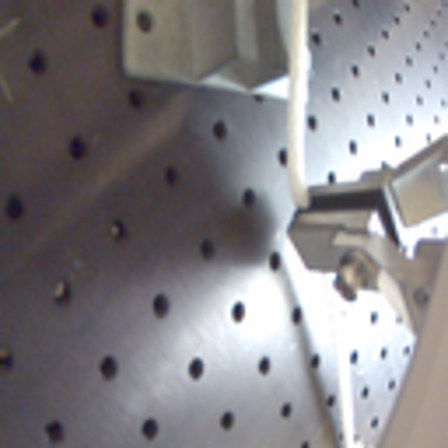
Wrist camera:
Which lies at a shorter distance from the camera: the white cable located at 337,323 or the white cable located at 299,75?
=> The white cable located at 299,75
